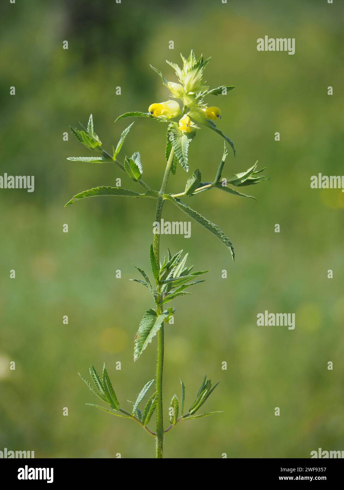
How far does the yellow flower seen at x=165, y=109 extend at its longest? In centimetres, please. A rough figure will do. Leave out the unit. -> 2
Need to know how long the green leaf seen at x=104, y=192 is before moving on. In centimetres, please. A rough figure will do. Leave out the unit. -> 5
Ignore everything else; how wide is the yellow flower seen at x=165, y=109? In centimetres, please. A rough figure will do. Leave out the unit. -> 1
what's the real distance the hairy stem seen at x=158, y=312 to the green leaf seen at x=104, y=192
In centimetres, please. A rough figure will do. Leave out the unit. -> 8
